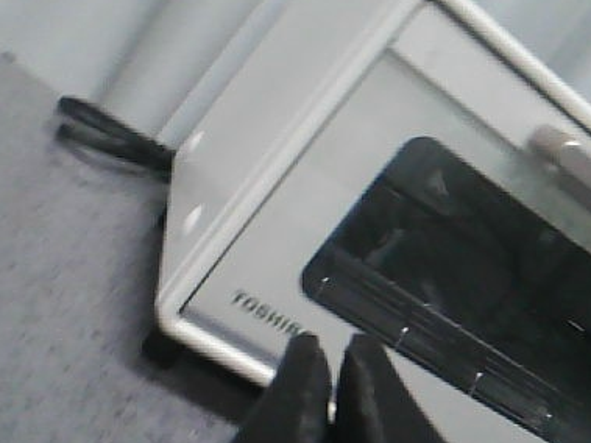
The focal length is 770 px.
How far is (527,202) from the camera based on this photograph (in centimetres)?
34.6

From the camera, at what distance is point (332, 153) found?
329 mm

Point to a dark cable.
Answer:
(113,133)

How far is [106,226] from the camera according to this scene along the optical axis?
451 mm

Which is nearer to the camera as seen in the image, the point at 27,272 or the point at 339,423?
the point at 339,423

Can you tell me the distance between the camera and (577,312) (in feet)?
1.22

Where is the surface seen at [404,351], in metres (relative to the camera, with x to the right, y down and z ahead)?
(0.052, 0.062, 0.369)

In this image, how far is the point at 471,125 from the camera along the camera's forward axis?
1.074 feet

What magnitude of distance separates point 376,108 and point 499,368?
14.8 centimetres

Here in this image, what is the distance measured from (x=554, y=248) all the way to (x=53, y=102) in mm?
377

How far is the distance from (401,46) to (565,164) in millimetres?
93

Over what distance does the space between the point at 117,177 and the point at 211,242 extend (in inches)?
8.43

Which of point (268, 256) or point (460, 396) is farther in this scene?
point (460, 396)

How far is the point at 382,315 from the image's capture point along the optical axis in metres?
0.36

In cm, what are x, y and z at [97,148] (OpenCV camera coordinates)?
(-13.8, -5.1, 54.4)

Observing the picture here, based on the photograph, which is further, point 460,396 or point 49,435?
point 460,396

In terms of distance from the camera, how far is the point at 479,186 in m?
0.34

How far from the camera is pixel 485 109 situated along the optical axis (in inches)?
12.76
